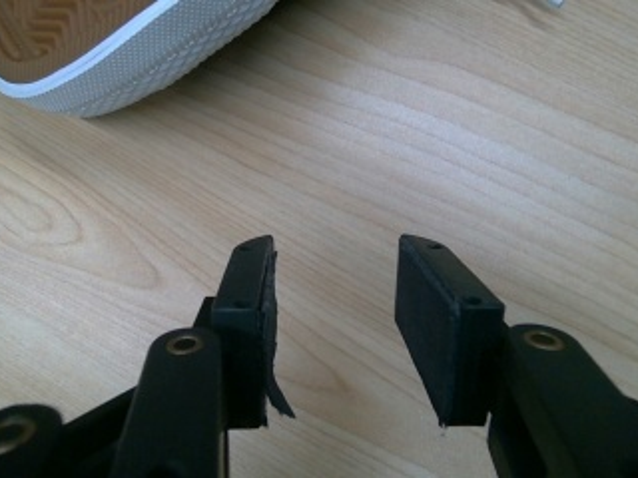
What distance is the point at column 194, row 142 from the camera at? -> about 16.9 cm
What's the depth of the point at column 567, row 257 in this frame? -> about 16.0 cm
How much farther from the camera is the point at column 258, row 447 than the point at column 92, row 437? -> about 9.1 cm
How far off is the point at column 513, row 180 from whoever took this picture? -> about 16.5 cm
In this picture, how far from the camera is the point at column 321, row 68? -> about 17.3 cm
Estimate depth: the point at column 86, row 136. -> about 17.1 cm
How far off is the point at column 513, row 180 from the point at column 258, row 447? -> about 13.4 cm
